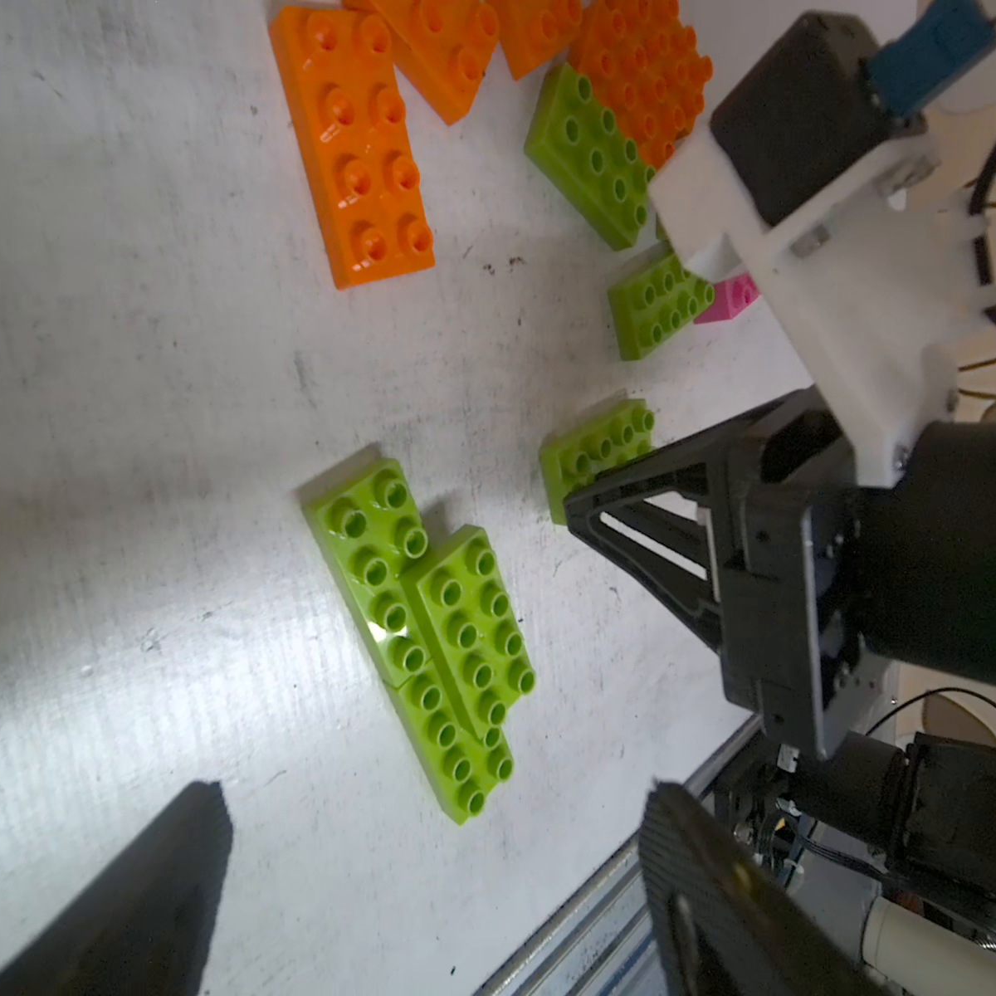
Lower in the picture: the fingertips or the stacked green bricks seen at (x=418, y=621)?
the fingertips
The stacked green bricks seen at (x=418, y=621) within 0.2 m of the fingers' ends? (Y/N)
Y
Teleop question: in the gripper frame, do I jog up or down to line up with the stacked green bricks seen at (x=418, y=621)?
down
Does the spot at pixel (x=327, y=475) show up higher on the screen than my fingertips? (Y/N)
Y
